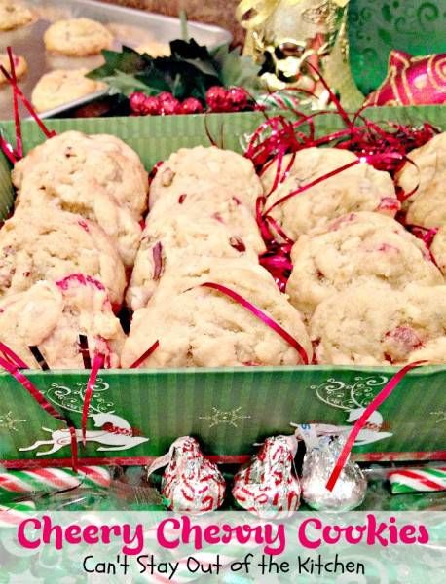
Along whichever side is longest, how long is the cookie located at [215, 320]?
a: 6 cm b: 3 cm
a
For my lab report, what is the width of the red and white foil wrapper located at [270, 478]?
2 cm
